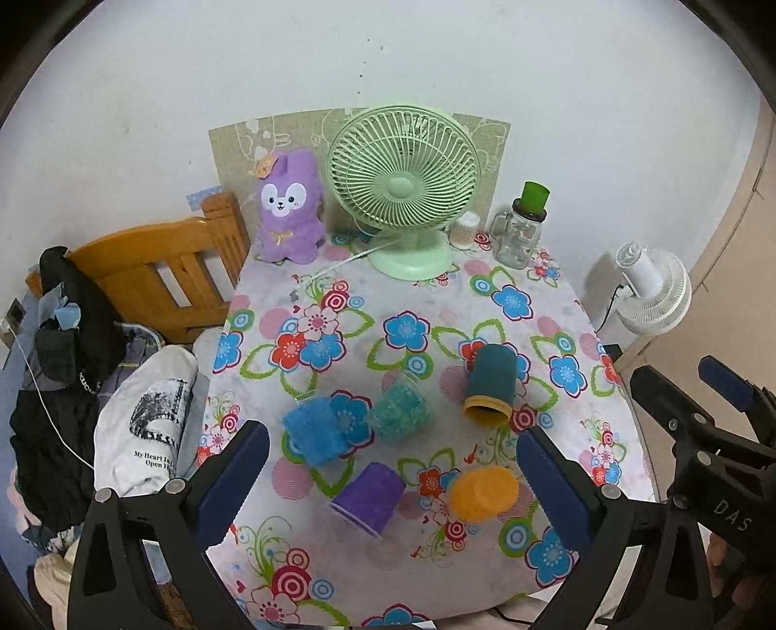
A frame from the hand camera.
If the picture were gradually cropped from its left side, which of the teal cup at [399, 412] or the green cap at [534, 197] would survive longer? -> the green cap
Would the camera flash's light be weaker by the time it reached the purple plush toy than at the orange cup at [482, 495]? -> yes
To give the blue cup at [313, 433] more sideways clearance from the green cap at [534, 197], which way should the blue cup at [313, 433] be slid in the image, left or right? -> left
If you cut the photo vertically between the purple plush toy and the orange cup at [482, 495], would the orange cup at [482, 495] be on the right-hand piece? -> yes
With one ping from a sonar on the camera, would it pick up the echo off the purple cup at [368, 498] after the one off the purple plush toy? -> no
